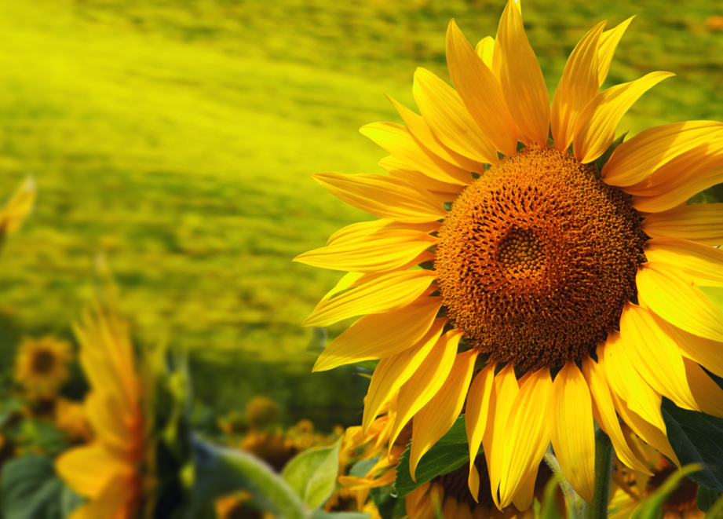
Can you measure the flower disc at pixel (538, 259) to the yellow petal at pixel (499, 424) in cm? 9.4 cm.
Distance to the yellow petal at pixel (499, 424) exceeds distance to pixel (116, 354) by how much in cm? 9.5 cm.
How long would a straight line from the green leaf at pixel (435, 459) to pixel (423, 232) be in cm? 13.8 cm.
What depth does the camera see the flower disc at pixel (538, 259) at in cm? 54.3 cm.
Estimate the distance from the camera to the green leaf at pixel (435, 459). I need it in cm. 57.4 cm.
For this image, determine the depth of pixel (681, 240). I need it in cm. 51.9 cm.
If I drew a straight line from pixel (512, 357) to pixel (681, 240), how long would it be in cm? 11.5 cm.
